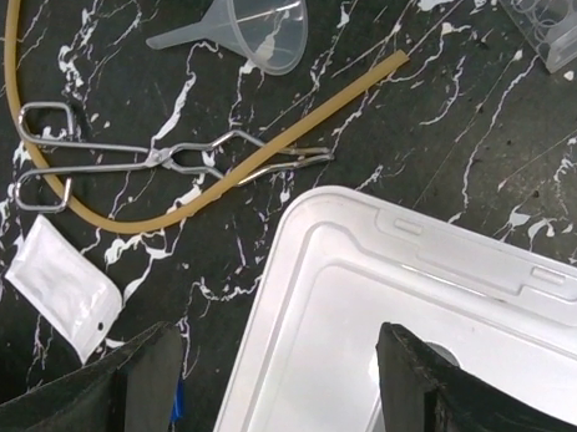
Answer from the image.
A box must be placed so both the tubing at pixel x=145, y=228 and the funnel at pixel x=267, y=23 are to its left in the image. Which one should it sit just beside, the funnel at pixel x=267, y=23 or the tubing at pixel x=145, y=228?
the funnel
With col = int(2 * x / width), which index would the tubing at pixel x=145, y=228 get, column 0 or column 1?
column 0
